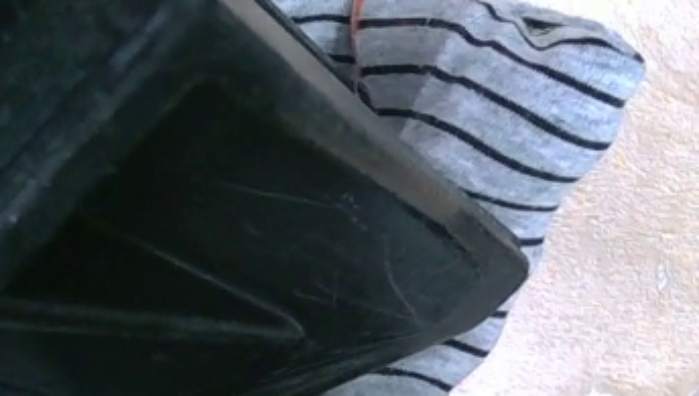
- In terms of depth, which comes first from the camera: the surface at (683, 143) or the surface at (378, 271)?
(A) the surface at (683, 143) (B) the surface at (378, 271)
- B
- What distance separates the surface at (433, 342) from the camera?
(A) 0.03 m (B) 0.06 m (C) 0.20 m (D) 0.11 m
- D
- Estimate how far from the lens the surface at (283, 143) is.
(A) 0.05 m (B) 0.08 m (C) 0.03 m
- B
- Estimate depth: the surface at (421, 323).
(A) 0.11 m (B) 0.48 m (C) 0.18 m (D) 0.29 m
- A
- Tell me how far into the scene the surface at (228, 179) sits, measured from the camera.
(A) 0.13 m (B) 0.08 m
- B
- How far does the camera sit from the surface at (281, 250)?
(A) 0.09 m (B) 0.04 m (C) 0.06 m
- A
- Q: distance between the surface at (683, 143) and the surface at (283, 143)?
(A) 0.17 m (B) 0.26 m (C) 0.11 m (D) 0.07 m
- C
